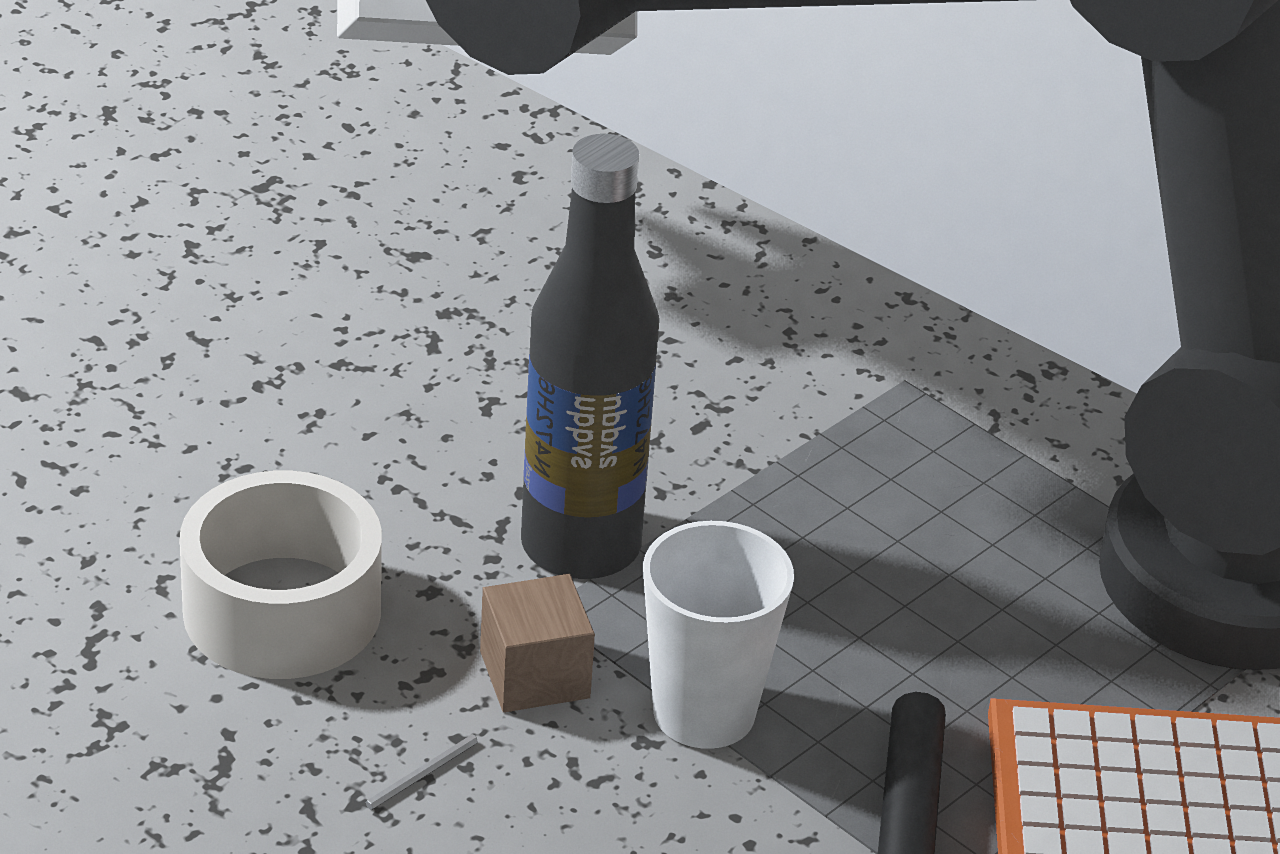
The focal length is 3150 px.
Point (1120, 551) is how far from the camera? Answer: Approximately 1.5 m.
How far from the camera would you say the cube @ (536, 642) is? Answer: Approximately 1.4 m.
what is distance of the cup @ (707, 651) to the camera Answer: Approximately 1.4 m.
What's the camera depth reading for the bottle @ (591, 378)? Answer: Approximately 1.5 m.
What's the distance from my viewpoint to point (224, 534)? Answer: Approximately 1.5 m.
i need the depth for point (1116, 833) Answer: Approximately 1.4 m.
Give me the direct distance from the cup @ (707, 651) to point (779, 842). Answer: Approximately 0.1 m.
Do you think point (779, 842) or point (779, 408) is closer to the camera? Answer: Point (779, 842).
